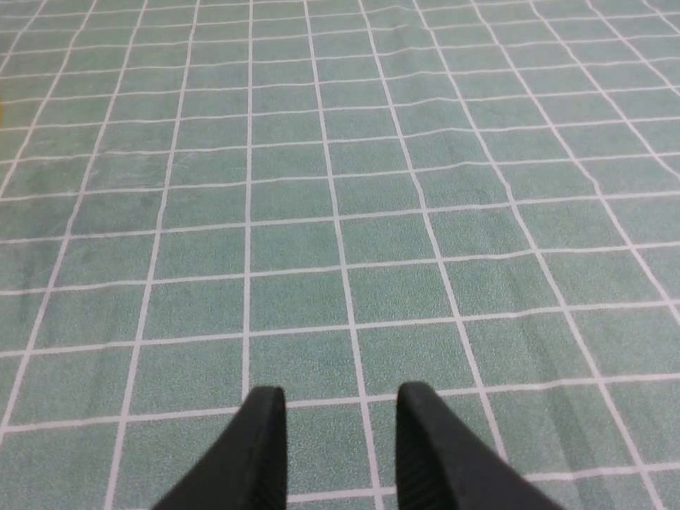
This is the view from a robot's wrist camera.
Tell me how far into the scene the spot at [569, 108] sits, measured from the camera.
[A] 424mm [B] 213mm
[A] 424mm
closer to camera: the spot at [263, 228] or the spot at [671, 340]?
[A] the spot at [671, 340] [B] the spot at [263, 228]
[A] the spot at [671, 340]
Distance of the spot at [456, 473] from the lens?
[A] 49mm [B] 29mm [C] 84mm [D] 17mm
[C] 84mm
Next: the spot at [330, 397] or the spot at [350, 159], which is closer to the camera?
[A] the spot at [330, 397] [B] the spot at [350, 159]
[A] the spot at [330, 397]
